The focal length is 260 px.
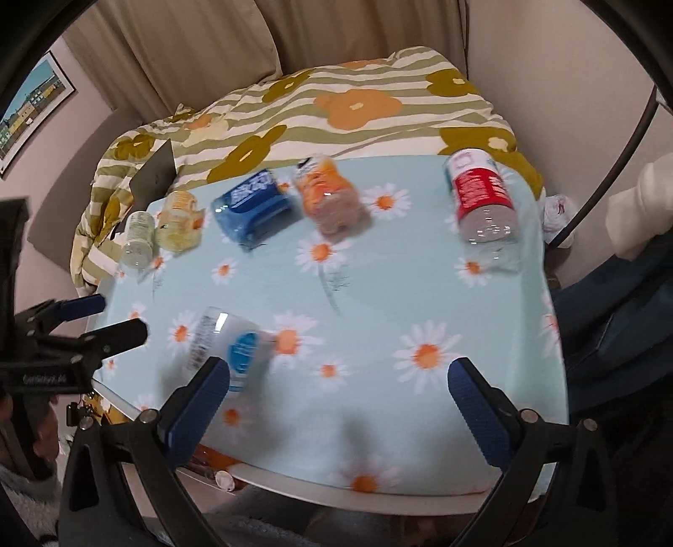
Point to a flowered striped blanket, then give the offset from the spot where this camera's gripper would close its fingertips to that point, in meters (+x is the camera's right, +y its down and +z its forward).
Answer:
[358,105], offset (0.069, -0.639, 0.575)

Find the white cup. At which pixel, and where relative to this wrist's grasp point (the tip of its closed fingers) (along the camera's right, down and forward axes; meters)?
(227,345), offset (-0.096, 0.015, 0.078)

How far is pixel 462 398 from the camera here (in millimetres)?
96

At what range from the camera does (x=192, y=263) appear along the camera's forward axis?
32.9 cm

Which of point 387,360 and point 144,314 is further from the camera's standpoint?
point 144,314

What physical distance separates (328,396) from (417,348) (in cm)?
9.0

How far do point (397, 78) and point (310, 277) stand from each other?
3.245 ft

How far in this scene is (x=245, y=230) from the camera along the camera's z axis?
28.8cm

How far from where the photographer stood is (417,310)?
0.233m

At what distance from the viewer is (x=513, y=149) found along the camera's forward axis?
1.240 feet

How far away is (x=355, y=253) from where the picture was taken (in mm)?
273

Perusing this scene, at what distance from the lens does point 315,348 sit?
0.791 feet

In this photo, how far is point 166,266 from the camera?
0.344 m

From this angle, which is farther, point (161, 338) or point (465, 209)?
point (161, 338)

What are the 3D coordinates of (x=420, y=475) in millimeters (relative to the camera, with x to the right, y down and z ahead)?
(71, 160, 168)

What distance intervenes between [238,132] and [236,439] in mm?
1023

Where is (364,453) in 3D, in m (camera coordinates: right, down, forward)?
(0.024, 0.144, 0.189)

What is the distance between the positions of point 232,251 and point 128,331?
0.684 feet

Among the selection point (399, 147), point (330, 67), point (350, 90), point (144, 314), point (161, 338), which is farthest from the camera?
point (330, 67)
